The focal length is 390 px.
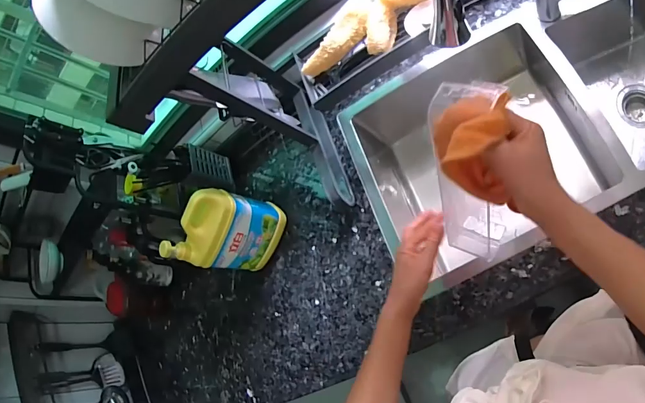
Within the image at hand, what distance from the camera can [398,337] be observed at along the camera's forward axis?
1.572 ft

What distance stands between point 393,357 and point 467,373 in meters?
0.114

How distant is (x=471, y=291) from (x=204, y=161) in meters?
0.593

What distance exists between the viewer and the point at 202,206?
696mm

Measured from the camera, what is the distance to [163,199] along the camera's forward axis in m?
0.882

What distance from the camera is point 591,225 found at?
29.6cm

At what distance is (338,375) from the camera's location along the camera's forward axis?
733mm

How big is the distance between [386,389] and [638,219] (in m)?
0.468

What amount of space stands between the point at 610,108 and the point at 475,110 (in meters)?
0.596

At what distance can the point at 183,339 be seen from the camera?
1047mm

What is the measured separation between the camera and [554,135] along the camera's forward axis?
0.750 meters

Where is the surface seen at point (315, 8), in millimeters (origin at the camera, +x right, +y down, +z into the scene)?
(-40, -398, 757)

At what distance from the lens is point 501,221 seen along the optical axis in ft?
1.832

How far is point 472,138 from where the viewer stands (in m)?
0.359

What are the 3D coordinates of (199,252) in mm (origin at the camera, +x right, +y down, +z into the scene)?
(-242, 90, 728)

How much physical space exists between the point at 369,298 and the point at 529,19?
63.5 cm

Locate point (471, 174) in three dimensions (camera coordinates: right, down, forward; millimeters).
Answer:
(156, -30, 392)

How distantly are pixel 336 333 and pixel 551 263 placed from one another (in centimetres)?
42.9
